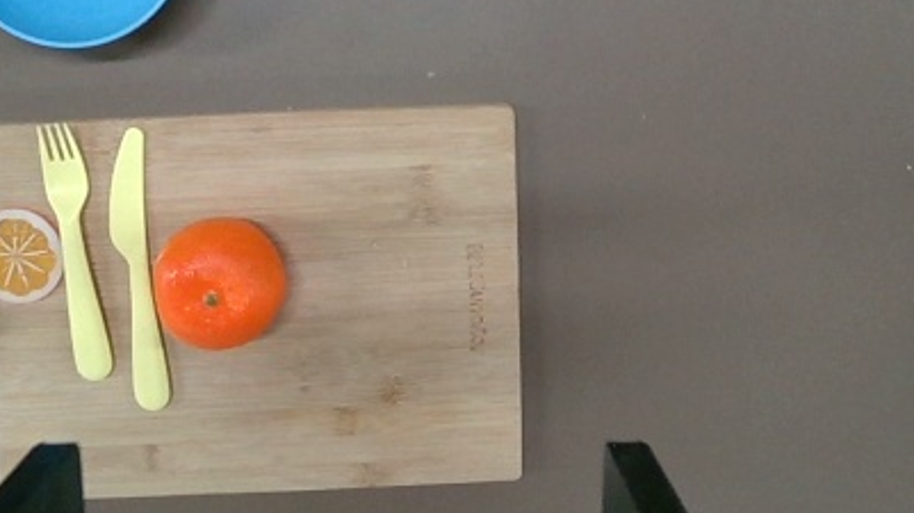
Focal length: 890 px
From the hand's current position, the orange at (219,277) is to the left.
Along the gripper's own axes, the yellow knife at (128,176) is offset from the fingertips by 154 millimeters left, 1 millimeter up and 367 millimeters forward.
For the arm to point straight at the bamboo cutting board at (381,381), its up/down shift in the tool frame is 129 millimeters down.
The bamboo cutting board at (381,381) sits 397 millimeters from the gripper's fingertips.
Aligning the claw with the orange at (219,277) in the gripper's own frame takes 89 millimeters left and 46 millimeters down.
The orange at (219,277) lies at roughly 481 millimeters from the camera.
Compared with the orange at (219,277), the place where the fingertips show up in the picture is lower.
